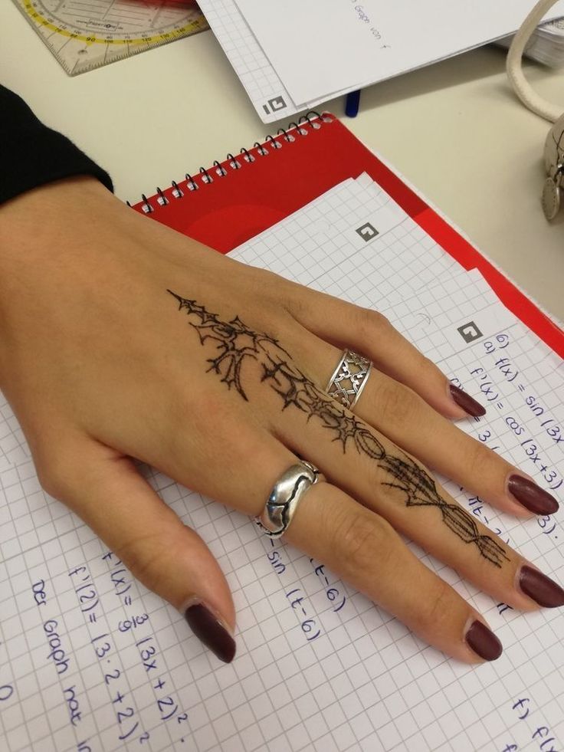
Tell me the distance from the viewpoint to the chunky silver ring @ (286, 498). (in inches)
8.6 inches.
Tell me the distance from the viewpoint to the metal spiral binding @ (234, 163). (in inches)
11.6 inches.
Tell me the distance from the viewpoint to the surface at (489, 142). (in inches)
12.0 inches.
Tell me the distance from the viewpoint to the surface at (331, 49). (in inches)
12.4 inches.
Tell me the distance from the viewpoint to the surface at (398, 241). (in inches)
10.8 inches.
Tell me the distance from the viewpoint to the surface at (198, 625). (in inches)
8.1 inches.
